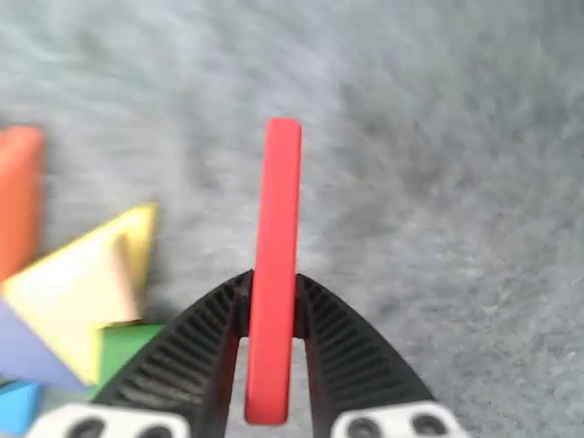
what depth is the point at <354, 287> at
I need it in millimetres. Roughly 172 mm.
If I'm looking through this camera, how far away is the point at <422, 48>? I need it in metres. Roughly 0.141 m.
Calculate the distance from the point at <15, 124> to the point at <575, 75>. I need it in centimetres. Roughly 19.8 cm.
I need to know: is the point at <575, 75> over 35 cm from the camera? No.
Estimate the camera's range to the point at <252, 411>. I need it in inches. Roughly 3.9 in.
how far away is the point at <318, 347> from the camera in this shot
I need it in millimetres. Roughly 96 mm.
